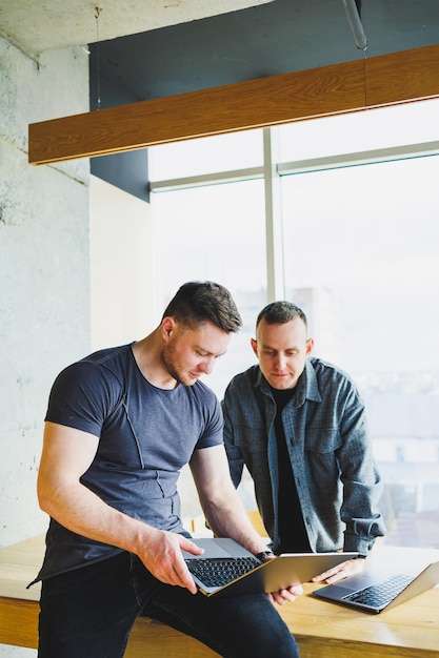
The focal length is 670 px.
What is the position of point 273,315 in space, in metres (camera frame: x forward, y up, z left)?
(2.50, 0.05, -0.20)

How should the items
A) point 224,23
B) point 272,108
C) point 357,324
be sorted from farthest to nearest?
1. point 357,324
2. point 224,23
3. point 272,108

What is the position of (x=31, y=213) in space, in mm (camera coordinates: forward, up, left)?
(3365, 577, 943)

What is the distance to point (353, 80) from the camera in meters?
2.64

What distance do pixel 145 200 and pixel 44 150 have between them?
6.82 ft

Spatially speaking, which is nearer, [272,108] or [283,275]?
[272,108]

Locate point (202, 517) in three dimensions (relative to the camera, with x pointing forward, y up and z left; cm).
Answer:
(396, -111, 10)

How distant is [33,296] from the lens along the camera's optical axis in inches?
132

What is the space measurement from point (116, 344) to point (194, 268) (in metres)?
1.07

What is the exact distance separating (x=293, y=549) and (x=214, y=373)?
2685 millimetres

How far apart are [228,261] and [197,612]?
11.6 ft

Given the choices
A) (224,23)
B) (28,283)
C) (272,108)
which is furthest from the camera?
(224,23)

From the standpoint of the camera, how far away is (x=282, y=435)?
8.52 ft

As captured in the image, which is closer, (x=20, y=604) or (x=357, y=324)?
(x=20, y=604)

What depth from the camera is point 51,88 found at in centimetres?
358

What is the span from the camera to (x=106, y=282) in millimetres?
4445

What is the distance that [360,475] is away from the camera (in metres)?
2.39

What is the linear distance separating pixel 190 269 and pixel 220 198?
60 cm

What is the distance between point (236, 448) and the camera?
2.69m

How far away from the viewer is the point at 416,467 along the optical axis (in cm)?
455

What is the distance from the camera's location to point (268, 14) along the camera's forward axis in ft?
12.7

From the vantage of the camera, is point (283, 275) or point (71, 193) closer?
point (71, 193)

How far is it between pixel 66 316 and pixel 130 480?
1816 mm
